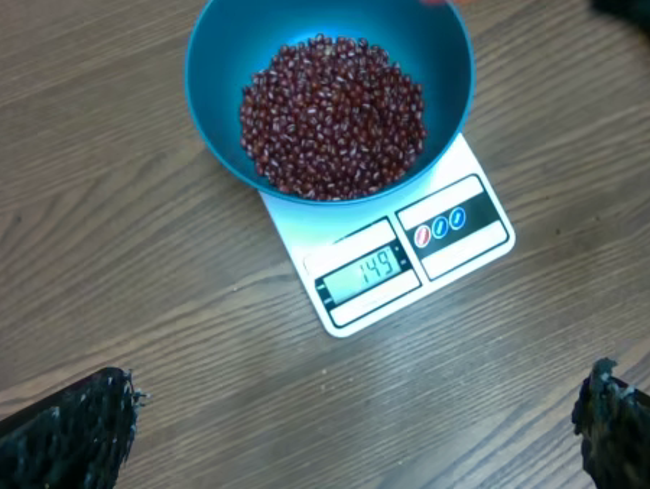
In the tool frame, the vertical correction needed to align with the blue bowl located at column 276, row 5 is 2.7 inches up.
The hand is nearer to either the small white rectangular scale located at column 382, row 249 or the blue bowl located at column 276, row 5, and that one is the small white rectangular scale.
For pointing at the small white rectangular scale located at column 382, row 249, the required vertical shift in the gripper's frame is down.
